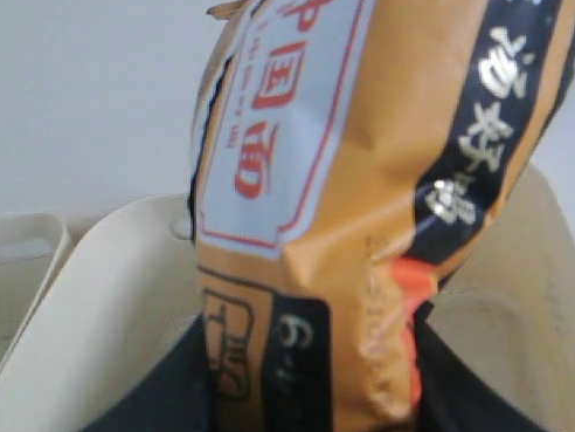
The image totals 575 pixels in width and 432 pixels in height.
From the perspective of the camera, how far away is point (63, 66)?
425 millimetres

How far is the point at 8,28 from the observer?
411mm

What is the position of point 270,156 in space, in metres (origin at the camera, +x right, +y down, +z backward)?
(-0.002, -0.008, -0.079)

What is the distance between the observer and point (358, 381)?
0.236ft

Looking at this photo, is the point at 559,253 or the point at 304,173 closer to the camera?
the point at 304,173

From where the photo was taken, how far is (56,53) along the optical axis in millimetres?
418

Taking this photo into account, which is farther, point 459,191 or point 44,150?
point 44,150

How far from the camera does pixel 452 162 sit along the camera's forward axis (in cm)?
7.4

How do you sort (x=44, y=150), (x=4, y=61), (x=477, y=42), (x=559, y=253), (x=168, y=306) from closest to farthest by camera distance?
(x=477, y=42) → (x=559, y=253) → (x=4, y=61) → (x=44, y=150) → (x=168, y=306)

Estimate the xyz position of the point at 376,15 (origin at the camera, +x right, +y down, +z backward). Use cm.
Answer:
(1.1, -2.6, -7.3)

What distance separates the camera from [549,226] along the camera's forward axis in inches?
14.32

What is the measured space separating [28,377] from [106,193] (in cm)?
16.6

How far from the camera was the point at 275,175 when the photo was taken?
78 millimetres

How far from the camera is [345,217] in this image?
72 millimetres

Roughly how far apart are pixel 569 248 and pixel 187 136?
282 millimetres

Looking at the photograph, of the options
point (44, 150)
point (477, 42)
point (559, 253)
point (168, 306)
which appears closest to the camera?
point (477, 42)

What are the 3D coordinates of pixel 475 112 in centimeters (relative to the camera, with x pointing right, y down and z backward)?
(2.4, -1.3, -7.3)

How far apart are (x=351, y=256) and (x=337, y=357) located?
1.2 centimetres

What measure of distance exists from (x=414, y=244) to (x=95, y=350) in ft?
1.45

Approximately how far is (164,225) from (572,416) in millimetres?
343

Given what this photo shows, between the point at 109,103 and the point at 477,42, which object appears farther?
the point at 109,103

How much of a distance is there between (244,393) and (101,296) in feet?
1.42

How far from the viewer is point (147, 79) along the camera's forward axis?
0.42 meters
